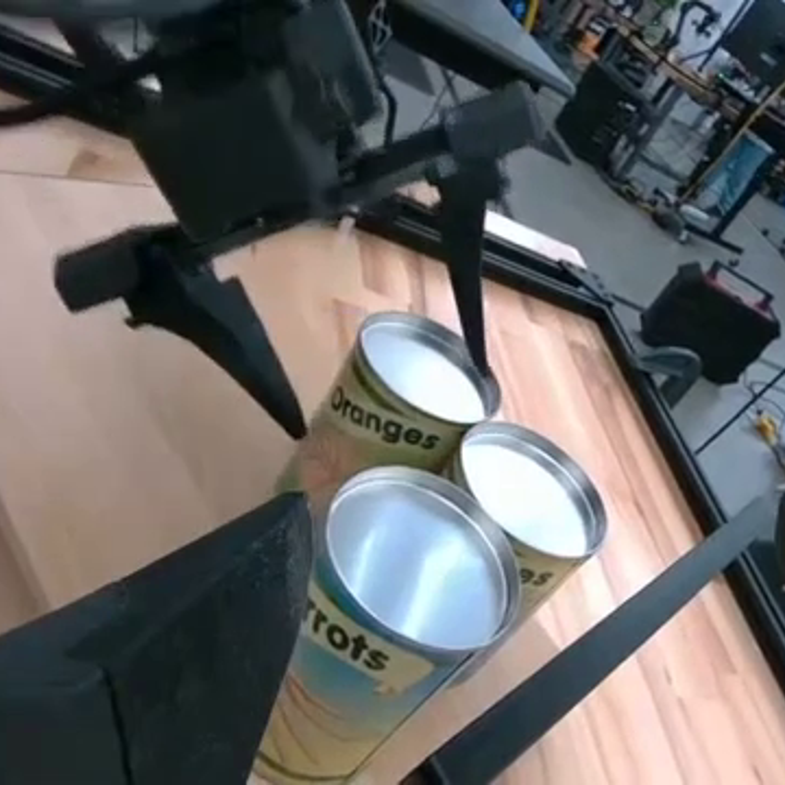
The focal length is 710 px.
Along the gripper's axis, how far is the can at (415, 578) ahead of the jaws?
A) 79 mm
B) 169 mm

A) 79 mm

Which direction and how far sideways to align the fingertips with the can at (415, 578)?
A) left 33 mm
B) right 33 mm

A) left 33 mm

